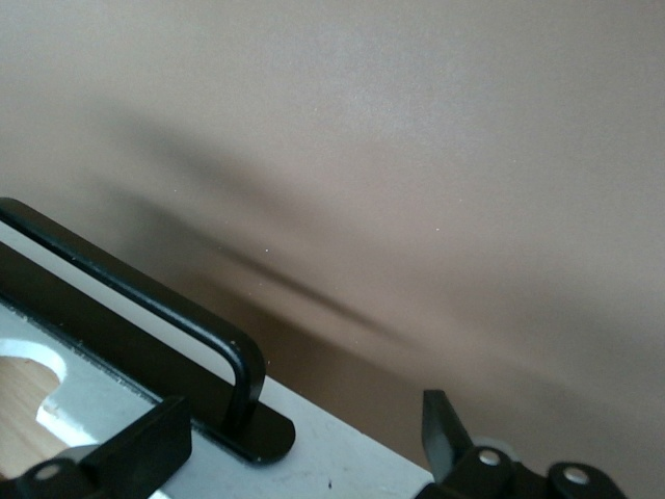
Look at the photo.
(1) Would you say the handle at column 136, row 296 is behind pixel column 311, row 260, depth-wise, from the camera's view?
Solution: nope
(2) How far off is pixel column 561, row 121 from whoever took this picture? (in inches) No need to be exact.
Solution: 9 in
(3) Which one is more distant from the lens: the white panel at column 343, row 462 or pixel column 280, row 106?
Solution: pixel column 280, row 106
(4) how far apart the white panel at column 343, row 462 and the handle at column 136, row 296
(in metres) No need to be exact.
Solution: 0.10 m
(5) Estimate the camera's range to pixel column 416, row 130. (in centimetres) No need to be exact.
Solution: 26 cm
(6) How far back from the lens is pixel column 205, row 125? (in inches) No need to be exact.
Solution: 12 in
